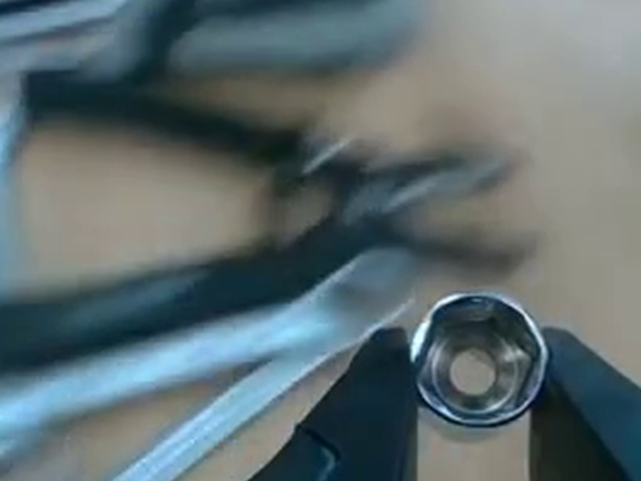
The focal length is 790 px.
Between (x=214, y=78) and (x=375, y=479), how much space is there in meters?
0.218

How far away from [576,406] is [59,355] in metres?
0.158

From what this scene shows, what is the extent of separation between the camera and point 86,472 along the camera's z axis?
0.202m

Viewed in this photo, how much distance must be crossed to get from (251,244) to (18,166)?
0.250ft

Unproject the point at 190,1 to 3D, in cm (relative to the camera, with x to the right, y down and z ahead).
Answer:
(-4.2, -8.0, 27.0)

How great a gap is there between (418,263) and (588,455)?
6.23 inches

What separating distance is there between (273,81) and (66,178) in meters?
0.073

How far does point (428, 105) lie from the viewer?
26.6cm

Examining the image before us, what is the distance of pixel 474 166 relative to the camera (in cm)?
25.2

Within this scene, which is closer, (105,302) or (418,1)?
(105,302)

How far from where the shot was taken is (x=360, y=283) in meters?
0.222

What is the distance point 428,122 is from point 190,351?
0.363 feet

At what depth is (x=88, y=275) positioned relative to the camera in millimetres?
231

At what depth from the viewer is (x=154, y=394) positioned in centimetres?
21.2

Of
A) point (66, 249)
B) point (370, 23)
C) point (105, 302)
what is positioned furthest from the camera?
point (370, 23)

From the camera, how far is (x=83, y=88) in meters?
0.256

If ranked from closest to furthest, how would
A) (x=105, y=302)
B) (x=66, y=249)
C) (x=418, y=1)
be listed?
1. (x=105, y=302)
2. (x=66, y=249)
3. (x=418, y=1)

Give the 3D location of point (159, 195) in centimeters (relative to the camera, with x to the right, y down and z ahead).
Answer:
(-4.7, -1.4, 24.6)

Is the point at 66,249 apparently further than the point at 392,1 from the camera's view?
No

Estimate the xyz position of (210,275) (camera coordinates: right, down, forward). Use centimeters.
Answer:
(-2.9, 0.9, 21.8)

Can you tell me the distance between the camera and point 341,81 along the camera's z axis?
272 millimetres

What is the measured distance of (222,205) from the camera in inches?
9.62

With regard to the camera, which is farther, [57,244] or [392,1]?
[392,1]
